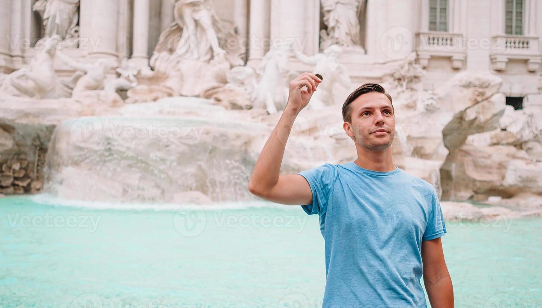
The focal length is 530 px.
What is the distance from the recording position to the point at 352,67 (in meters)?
15.6

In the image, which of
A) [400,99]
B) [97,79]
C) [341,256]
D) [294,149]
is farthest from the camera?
[97,79]

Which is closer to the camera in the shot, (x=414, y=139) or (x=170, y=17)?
(x=414, y=139)

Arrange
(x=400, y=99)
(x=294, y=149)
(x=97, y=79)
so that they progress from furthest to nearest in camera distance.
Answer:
(x=97, y=79) → (x=400, y=99) → (x=294, y=149)

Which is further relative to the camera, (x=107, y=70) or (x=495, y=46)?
(x=495, y=46)

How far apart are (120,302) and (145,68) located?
1179 centimetres

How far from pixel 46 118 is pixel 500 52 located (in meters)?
13.4

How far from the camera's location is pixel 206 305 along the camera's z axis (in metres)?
3.41

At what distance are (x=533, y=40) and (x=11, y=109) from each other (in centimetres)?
1502

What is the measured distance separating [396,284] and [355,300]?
0.42ft

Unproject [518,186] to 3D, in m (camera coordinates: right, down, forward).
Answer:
(4.79, 0.62, 10.35)

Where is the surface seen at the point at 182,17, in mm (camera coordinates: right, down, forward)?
(-2538, -3921, 15164)

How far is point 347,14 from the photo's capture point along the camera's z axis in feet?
52.1

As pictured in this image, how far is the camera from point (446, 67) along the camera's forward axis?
16547mm

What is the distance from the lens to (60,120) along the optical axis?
9877 millimetres

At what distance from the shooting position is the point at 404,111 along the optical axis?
392 inches

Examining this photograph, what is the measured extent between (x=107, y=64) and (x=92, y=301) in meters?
10.8

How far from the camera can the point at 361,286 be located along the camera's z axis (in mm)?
1575

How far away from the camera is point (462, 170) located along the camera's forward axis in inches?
446

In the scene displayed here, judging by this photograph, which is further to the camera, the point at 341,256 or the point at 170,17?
the point at 170,17

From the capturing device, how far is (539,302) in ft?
11.8

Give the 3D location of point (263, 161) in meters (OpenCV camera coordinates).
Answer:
(-0.02, 0.02, 1.59)

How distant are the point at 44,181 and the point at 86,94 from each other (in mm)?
2663
